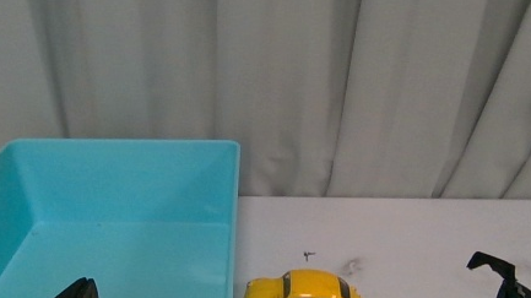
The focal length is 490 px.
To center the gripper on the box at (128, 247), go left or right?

left

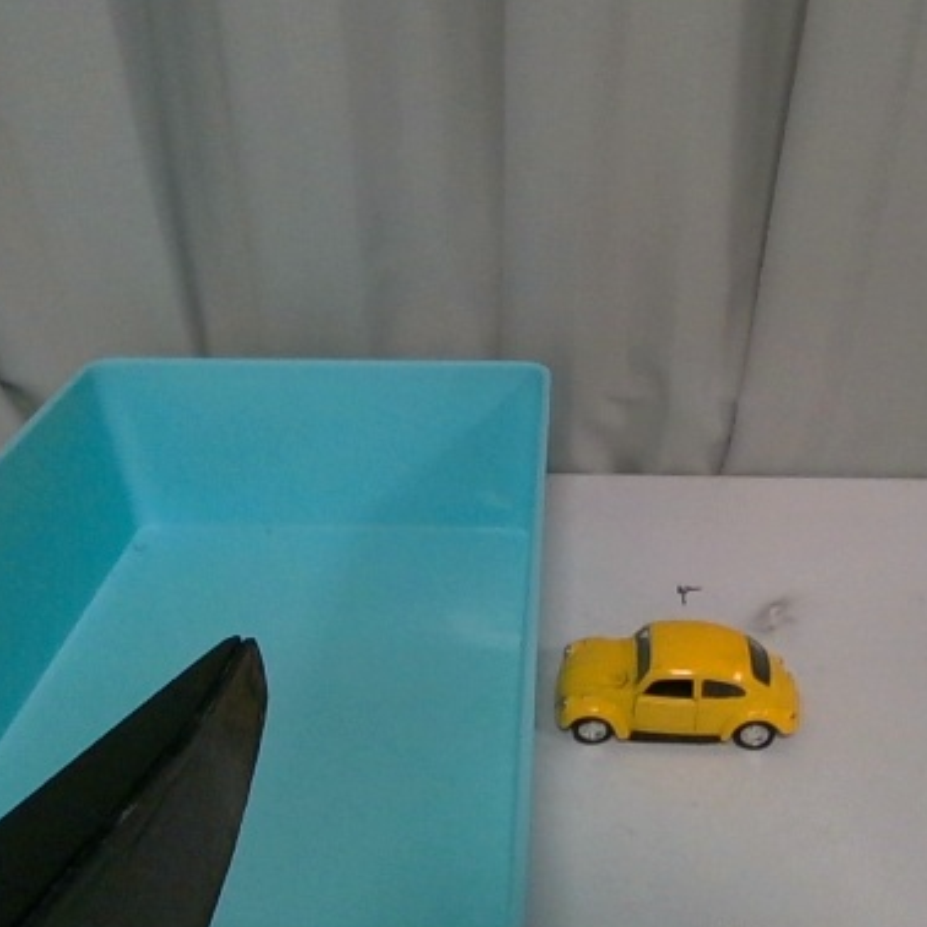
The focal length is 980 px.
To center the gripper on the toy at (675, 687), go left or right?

right

